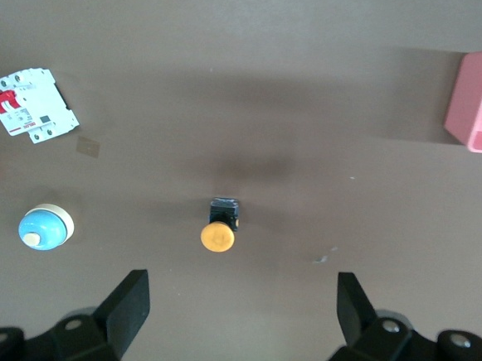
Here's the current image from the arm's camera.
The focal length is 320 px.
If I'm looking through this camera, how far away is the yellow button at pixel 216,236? Approximately 0.376 metres.
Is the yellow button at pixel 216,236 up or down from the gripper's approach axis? Move down.
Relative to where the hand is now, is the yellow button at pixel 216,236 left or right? Should be left.
